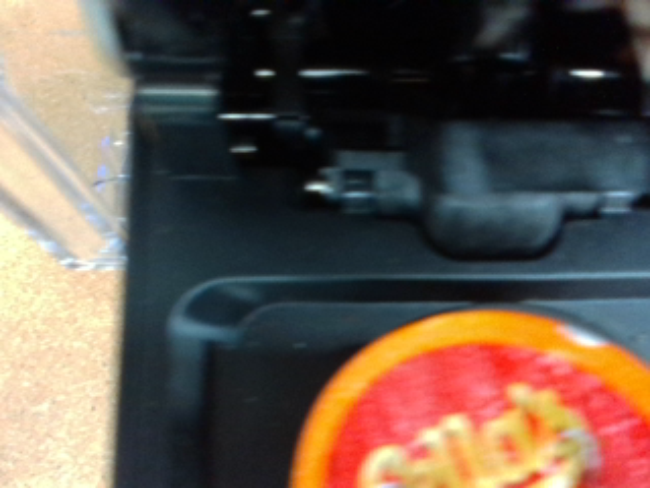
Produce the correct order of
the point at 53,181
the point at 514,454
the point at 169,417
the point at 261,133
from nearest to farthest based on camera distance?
the point at 514,454 → the point at 169,417 → the point at 261,133 → the point at 53,181

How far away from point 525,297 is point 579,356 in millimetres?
40

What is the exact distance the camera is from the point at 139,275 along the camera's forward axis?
0.097 metres

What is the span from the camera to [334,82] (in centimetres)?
11.1

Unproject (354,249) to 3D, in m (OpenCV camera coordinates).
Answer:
(0.003, 0.001, 0.100)

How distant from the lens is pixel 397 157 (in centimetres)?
9.5

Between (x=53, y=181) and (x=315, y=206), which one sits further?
(x=53, y=181)

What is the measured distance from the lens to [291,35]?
10.2 cm

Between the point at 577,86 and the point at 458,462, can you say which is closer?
the point at 458,462

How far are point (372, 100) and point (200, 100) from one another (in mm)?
37

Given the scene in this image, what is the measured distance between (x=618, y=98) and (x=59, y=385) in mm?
332

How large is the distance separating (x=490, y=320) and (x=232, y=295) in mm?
45

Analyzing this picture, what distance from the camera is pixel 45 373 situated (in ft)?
1.159

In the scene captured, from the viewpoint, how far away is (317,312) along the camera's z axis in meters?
0.105

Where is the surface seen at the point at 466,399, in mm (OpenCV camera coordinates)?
(15, 18, 71)

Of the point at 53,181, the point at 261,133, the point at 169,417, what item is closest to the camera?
the point at 169,417

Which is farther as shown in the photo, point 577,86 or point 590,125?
point 577,86

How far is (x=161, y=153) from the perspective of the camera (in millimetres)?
95

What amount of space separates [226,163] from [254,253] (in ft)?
0.049

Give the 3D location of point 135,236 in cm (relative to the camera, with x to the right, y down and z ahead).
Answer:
(-3.2, -0.1, 9.9)

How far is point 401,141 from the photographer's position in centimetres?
9.5

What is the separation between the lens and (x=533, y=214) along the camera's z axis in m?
0.099
